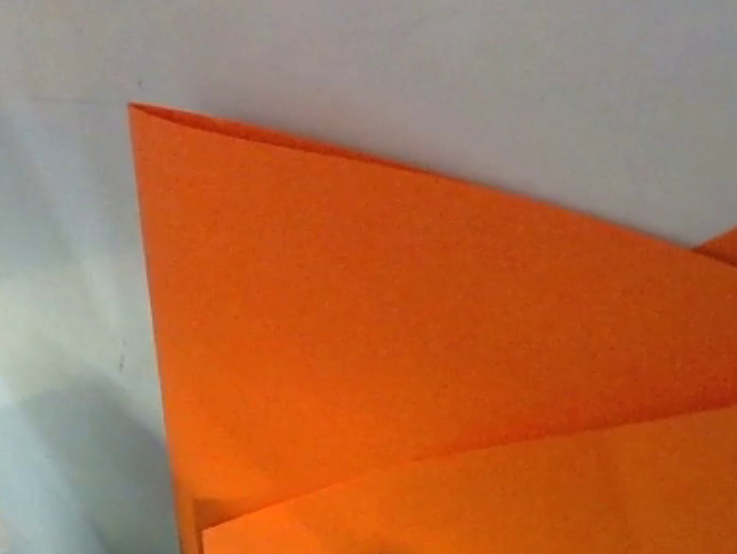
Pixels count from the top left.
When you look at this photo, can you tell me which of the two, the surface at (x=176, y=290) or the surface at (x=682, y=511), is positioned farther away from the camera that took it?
the surface at (x=176, y=290)

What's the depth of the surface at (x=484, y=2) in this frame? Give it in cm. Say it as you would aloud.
six centimetres

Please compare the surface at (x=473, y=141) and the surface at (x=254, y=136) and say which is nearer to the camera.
the surface at (x=473, y=141)

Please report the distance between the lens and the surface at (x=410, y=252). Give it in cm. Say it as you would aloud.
seven centimetres

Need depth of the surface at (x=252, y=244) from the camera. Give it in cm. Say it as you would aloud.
nine centimetres

